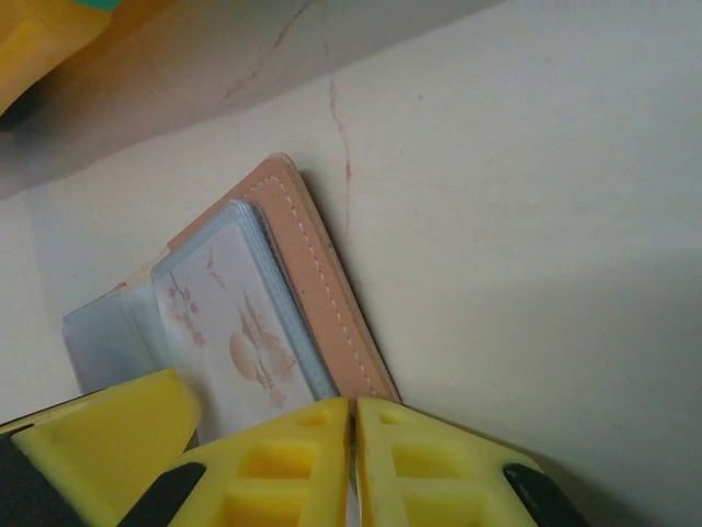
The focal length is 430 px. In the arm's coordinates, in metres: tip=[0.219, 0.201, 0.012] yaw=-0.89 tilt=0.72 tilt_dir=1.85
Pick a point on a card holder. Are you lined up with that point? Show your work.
Card holder: pixel (319, 286)
Going straight down, the gripper lands at: (363, 411)
Gap right in the image ≈ -0.008 m
Gap up in the image ≈ 0.028 m
Image right, in the arm's axes = (cos(yaw), sin(yaw)) = (cos(-0.89), sin(-0.89)) = (0.629, -0.777)
Image up, in the arm's axes = (-sin(yaw), cos(yaw)) = (0.777, 0.629)
Move = gap right * image right + gap up * image up = -0.008 * (0.629, -0.777) + 0.028 * (0.777, 0.629) = (0.017, 0.024) m
New position = tip + move = (0.219, 0.201) + (0.017, 0.024) = (0.236, 0.225) m
Distance to move = sqrt(0.017^2 + 0.024^2) = 0.029 m
Lined up (within 0.02 m)? 0.029 >= 0.02, so no
